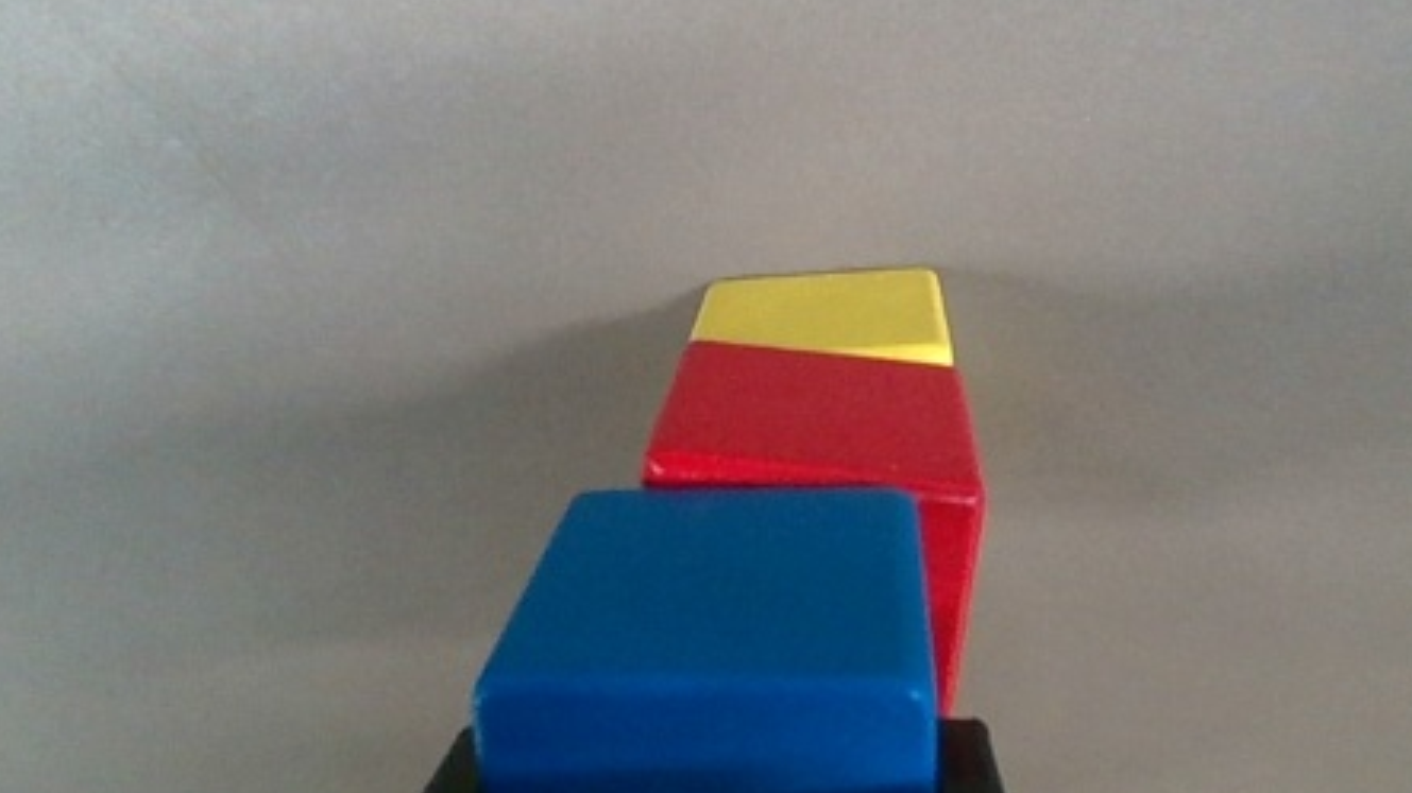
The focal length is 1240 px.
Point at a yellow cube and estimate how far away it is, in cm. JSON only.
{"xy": [830, 316], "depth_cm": 24.3}
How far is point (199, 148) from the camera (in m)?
0.262
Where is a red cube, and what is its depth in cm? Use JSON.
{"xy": [817, 479], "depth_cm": 17.8}
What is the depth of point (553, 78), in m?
0.254
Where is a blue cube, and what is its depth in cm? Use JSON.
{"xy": [706, 788], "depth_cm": 13.2}
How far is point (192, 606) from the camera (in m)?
0.302
